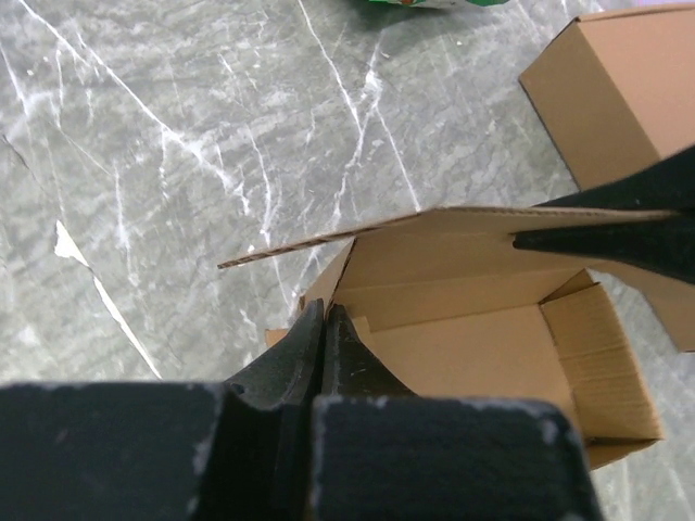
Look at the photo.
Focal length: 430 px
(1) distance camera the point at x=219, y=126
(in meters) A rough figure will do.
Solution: Roughly 0.27 m.
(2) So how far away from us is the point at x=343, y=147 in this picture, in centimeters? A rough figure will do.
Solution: Estimated at 29 cm.
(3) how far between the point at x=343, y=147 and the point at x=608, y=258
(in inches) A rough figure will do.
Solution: 8 in or so.
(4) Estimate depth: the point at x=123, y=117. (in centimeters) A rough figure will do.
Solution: The point at x=123, y=117 sits about 26 cm away.
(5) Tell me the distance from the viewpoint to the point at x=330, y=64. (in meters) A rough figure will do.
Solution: Close to 0.32 m.
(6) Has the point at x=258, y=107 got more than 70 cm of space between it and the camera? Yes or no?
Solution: no
